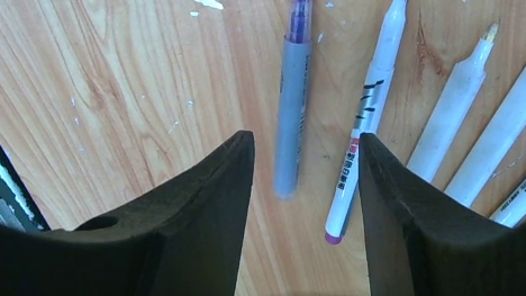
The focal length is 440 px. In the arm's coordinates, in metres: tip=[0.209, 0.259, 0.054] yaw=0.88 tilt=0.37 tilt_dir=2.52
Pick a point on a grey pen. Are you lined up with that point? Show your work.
Grey pen: at (292, 100)
Where the gripper would land: (310, 93)
Error right in the image ~ -0.007 m
Error up in the image ~ -0.002 m
Image right, in the arm's axes = (cos(yaw), sin(yaw)) = (cos(0.88), sin(0.88)) = (0.637, 0.771)
Image up, in the arm's axes = (-sin(yaw), cos(yaw)) = (-0.771, 0.637)
Move = error right * image right + error up * image up = -0.007 * (0.637, 0.771) + (-0.002) * (-0.771, 0.637) = (-0.003, -0.007) m
New position = tip + move = (0.209, 0.259) + (-0.003, -0.007) = (0.206, 0.252) m
Distance to move = sqrt((-0.003)**2 + (-0.007)**2) = 0.008 m
Lined up (within 0.02 m)? 0.008 < 0.02, so yes
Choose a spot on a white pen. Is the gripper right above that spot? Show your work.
White pen: at (366, 122)
Where the gripper would land: (310, 93)
Error right in the image ~ 0.023 m
Error up in the image ~ -0.011 m
Image right, in the arm's axes = (cos(yaw), sin(yaw)) = (cos(0.88), sin(0.88)) = (0.637, 0.771)
Image up, in the arm's axes = (-sin(yaw), cos(yaw)) = (-0.771, 0.637)
Move = error right * image right + error up * image up = 0.023 * (0.637, 0.771) + (-0.011) * (-0.771, 0.637) = (0.023, 0.011) m
New position = tip + move = (0.209, 0.259) + (0.023, 0.011) = (0.232, 0.270) m
Distance to move = sqrt(0.023**2 + 0.011**2) = 0.025 m
Lined up (within 0.02 m)? 0.025 >= 0.02, so no
